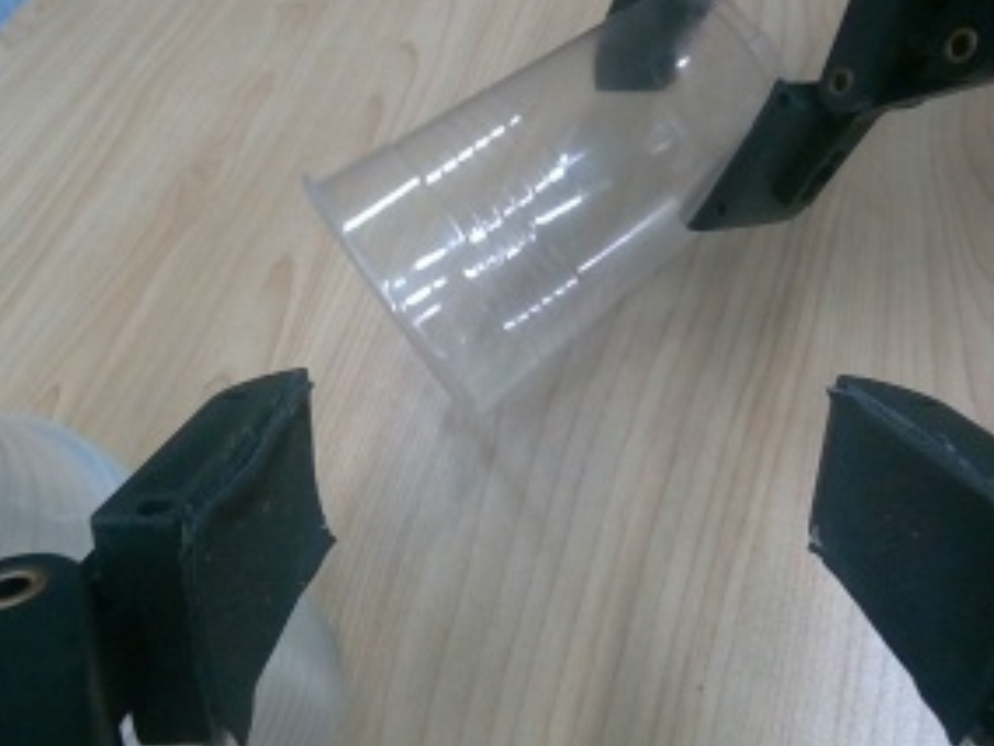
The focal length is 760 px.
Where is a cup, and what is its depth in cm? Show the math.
Position in the image: (505, 218)
Edge pixels: (385, 305), (753, 32)
Span in the image = sqrt((753 - 385)^2 + (305 - 32)^2) = 458 px
True span ≈ 9.4 cm
Distance from the camera = focal length * true span / span in the image = 760 * 9.4 / 458 = 15.6 cm
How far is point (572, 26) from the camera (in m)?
0.30
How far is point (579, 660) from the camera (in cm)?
18.4
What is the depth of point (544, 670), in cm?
18.4
